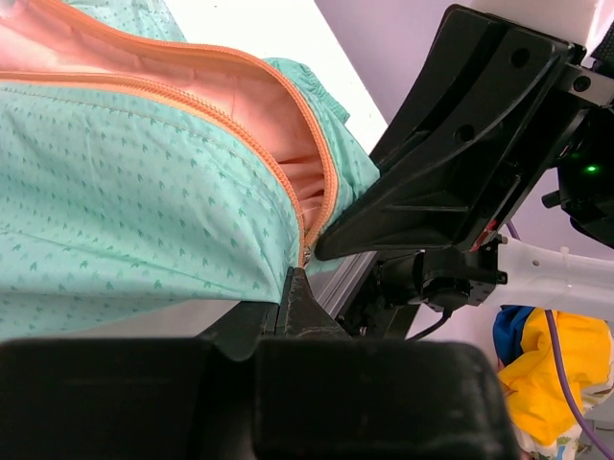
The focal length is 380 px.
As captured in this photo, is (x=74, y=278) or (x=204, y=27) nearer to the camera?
(x=74, y=278)

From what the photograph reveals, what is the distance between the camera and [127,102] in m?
0.137

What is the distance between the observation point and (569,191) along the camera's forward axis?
239mm

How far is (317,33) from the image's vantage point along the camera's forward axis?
541 mm

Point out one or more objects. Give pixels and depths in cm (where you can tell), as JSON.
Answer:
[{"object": "teal hem", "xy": [144, 192], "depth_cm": 12.8}, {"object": "zipper teeth", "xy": [288, 182]}]

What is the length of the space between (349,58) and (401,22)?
100 millimetres

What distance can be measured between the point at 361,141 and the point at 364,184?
1.344 feet

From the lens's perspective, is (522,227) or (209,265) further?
(522,227)

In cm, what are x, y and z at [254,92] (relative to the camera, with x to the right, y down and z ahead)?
(-2.0, -6.1, 16.3)

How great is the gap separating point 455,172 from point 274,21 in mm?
406

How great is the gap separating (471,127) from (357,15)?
0.526 m

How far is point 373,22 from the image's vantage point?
58.2cm

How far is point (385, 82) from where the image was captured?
62.9cm

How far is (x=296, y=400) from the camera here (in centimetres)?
3.1

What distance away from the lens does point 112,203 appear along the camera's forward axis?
13.4 cm

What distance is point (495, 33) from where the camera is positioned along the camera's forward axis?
6.00 inches

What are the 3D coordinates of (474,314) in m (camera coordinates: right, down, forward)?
(0.305, 0.142, 0.653)
